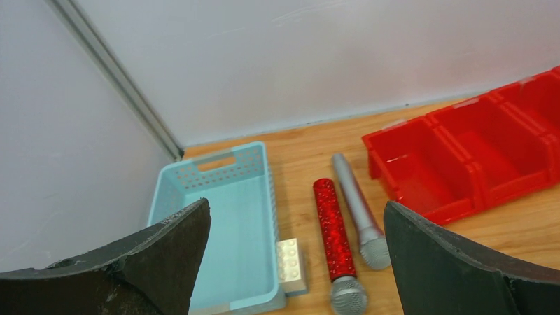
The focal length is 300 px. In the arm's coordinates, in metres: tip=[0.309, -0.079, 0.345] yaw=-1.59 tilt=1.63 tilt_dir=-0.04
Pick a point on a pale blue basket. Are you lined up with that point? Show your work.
Pale blue basket: pixel (238, 290)
Going straight down, the gripper lands: below the image
Gap right in the image ≈ -0.172 m
Gap up in the image ≈ 0.095 m
Image right, in the arm's axes = (cos(yaw), sin(yaw)) = (cos(-1.59), sin(-1.59)) = (-0.019, -1.000)
Image up, in the arm's axes = (-sin(yaw), cos(yaw)) = (1.000, -0.019)
Move = gap right × image right + gap up × image up = -0.172 × (-0.019, -1.000) + 0.095 × (1.000, -0.019) = (0.098, 0.170) m
Target = tip + move = (0.309, -0.079) + (0.098, 0.170) = (0.407, 0.091) m
Length of the move = √(0.098² + 0.170²) = 0.196 m
Lined up (within 0.02 m)? 0.196 ≥ 0.02, so no
